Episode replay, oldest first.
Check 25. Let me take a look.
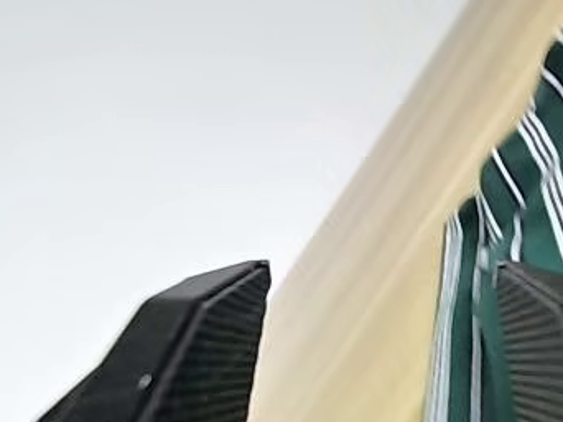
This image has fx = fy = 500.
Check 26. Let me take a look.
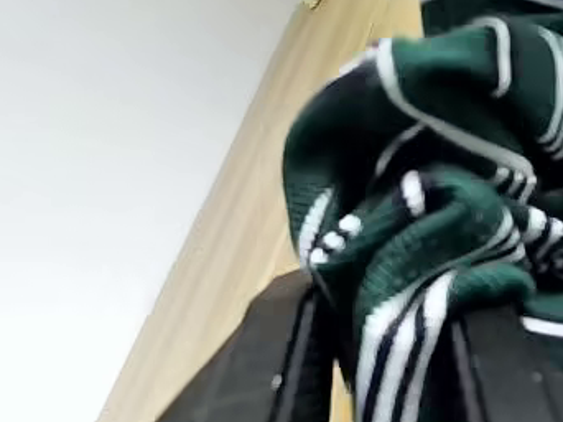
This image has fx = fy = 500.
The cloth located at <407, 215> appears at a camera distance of 7 cm.
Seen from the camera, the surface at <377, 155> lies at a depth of 8 cm.
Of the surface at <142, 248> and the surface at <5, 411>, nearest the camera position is the surface at <5, 411>.
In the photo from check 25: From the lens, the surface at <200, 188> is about 62 cm away.
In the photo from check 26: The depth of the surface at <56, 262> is 59 cm.
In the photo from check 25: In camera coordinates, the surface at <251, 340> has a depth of 9 cm.
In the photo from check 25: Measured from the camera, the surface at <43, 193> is 60 cm away.
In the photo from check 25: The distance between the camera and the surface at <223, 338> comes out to 8 cm.
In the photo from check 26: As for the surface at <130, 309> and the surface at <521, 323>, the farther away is the surface at <130, 309>.
